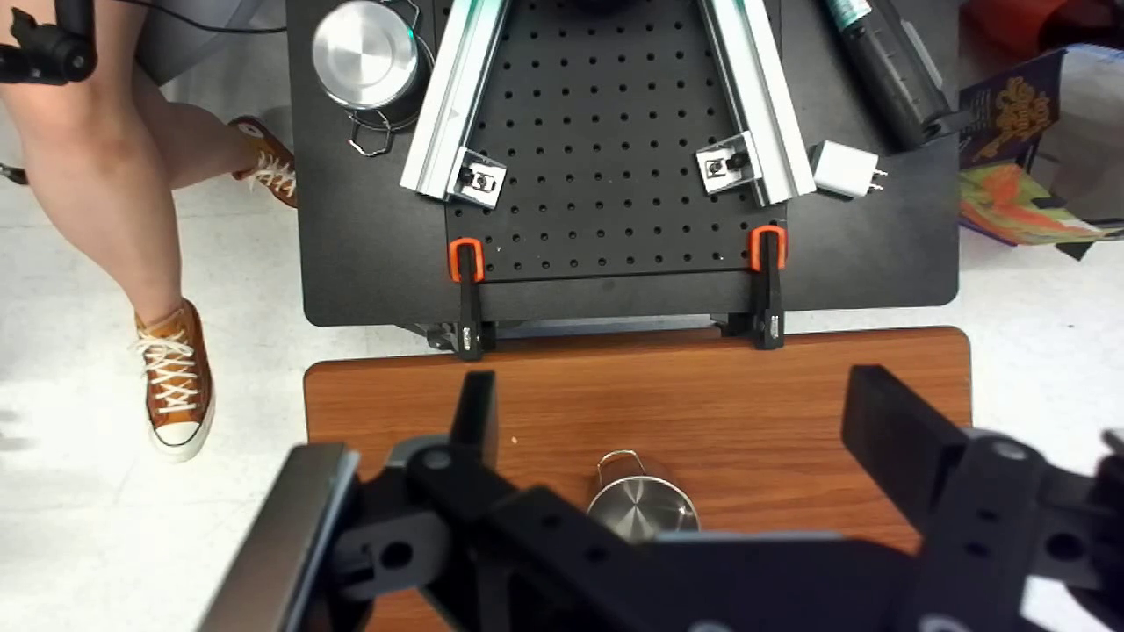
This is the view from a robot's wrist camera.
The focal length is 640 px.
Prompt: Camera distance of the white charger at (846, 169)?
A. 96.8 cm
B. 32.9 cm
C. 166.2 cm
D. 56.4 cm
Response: D

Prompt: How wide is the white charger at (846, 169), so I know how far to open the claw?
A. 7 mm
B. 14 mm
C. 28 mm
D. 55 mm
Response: D

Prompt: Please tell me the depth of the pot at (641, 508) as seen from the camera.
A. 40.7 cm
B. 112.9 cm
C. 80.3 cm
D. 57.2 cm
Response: D

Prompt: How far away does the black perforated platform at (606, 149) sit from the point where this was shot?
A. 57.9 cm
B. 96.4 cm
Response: A

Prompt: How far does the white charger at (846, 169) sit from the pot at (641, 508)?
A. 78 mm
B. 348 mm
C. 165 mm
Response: B

